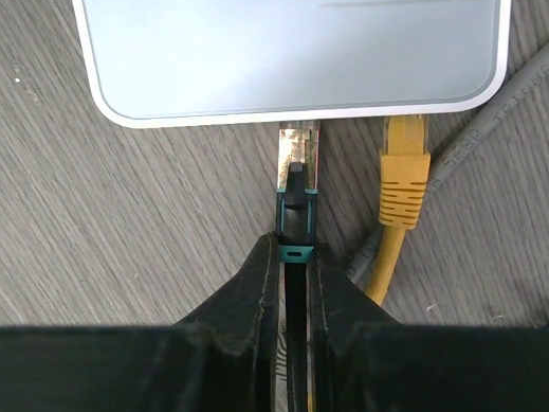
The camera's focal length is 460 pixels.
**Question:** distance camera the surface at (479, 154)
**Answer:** Approximately 13.2 cm.

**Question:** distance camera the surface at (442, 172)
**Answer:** Approximately 13.5 cm.

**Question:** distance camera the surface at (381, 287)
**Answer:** Approximately 14.1 cm.

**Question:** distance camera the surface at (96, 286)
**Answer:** Approximately 17.1 cm.

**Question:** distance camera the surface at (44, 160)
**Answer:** Approximately 15.6 cm.

